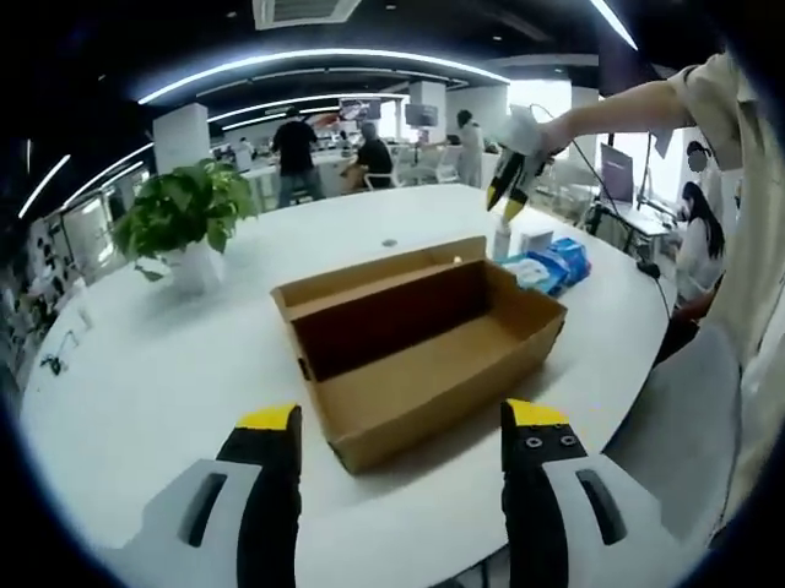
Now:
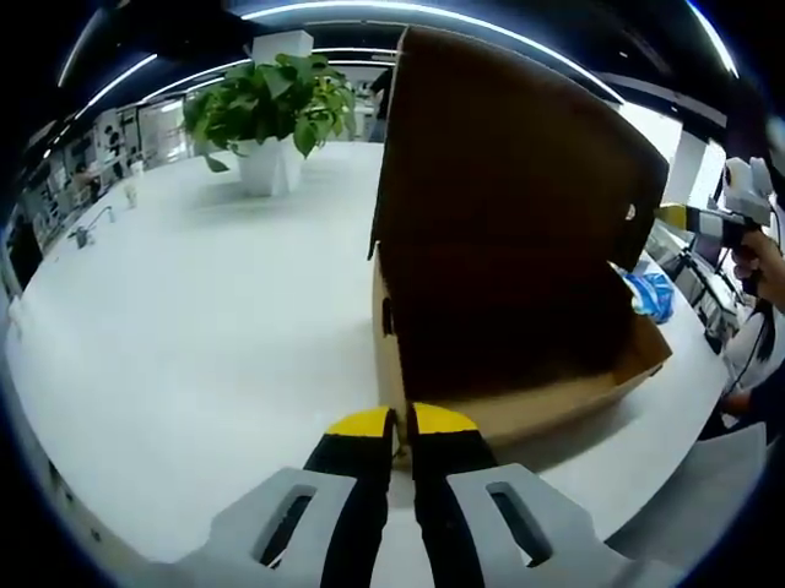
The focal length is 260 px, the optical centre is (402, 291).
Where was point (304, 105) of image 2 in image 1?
[209, 204]
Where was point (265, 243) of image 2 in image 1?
[214, 336]
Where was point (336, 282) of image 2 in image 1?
[275, 353]
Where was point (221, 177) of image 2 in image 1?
[158, 284]
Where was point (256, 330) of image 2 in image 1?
[230, 407]
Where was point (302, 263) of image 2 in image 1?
[246, 346]
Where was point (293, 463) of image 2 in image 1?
hidden
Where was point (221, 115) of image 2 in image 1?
[144, 233]
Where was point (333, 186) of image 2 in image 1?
[253, 268]
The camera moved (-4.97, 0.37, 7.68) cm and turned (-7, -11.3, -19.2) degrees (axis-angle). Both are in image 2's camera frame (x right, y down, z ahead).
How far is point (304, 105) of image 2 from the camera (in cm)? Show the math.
Match in image 1: (209, 204)
Lens distortion: too large to triangulate
Depth by eye ≈ 35.2 cm
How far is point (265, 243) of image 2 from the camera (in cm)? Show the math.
Match in image 1: (214, 336)
Lens distortion: too large to triangulate
Depth by eye ≈ 33.8 cm
